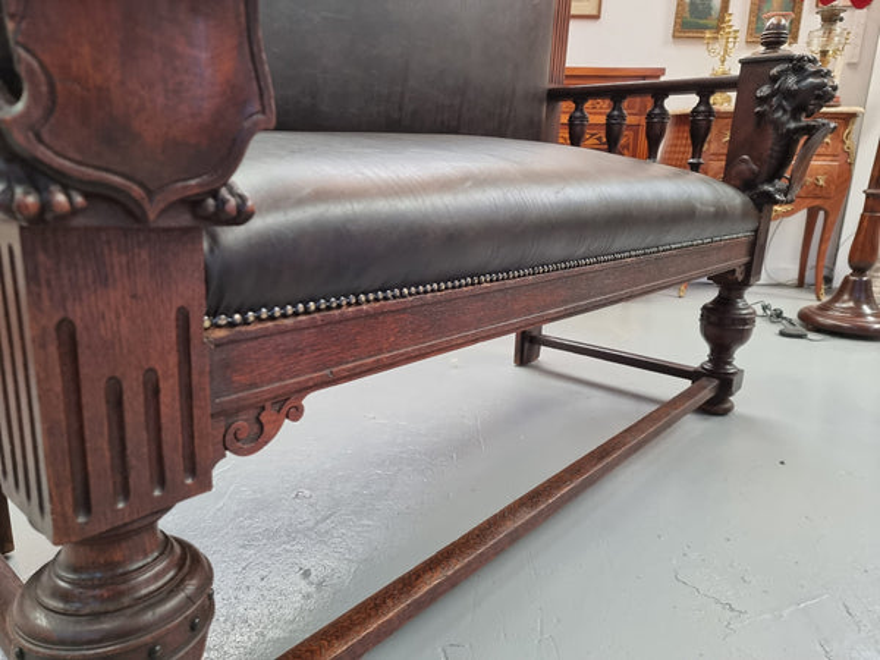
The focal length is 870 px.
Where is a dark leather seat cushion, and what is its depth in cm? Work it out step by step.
Pixel: (443, 211)
Endpoints: (210, 229), (738, 194)
Apparent size = sqrt((738 - 210)**2 + (229 - 194)**2) = 529 px
Actual size ~ 83.8 cm
Depth = focal length * actual size / apparent size = 870 * 83.8 / 529 = 137.8 cm
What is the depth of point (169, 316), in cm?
102.8
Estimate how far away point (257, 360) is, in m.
1.17
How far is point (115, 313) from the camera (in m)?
0.98
